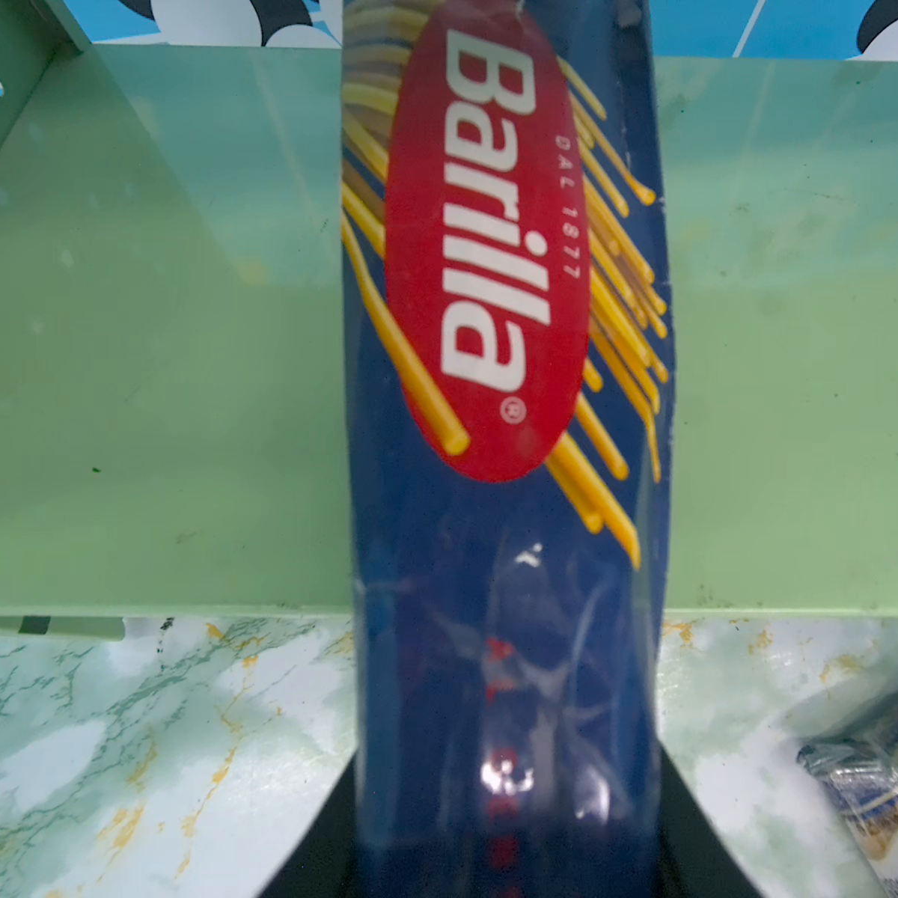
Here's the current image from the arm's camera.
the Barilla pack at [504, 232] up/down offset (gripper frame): 3.1 inches up
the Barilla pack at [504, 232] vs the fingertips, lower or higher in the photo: higher
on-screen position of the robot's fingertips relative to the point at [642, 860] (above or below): above
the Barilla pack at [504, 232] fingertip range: 3.1 inches
